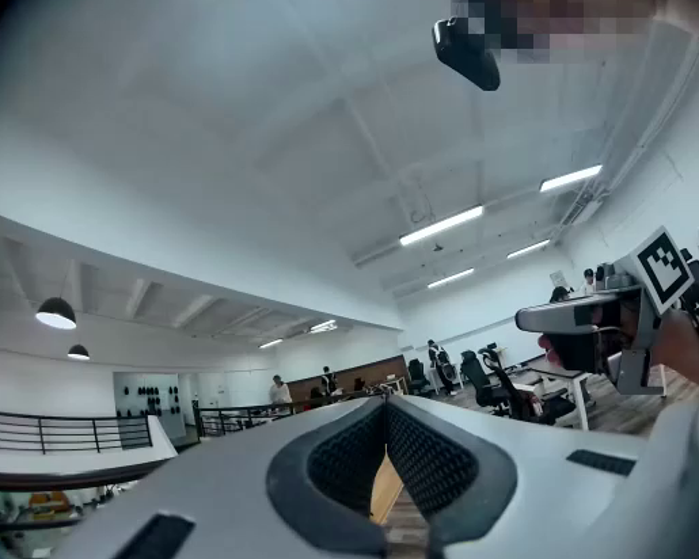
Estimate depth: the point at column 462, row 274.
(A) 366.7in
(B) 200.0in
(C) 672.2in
B
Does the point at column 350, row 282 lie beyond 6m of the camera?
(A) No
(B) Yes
A
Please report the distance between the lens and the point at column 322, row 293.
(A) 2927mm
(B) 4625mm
A
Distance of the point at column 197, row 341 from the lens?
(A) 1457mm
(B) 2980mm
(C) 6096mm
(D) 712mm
C
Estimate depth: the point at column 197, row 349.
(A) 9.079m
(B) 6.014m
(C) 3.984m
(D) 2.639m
B
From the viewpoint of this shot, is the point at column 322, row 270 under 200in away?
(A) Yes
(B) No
A
